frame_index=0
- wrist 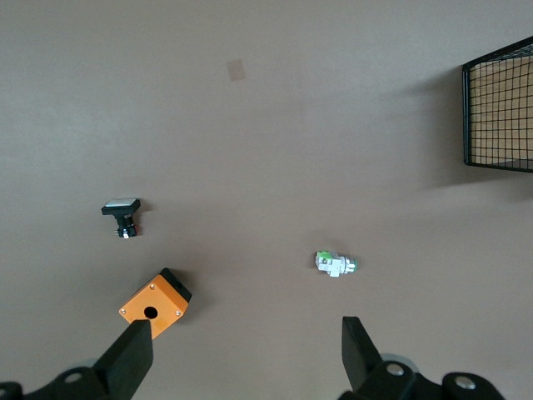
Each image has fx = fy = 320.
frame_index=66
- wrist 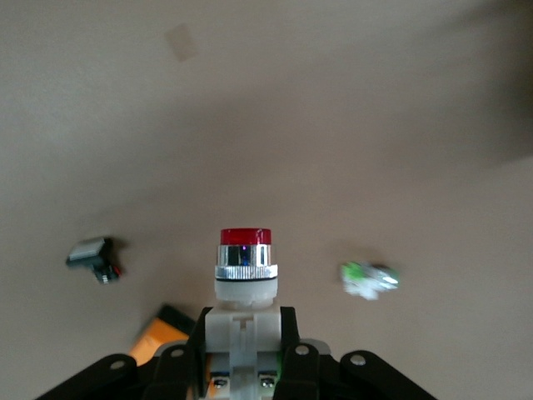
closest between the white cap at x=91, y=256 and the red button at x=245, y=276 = the red button
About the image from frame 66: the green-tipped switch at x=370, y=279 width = 4.5 centimetres
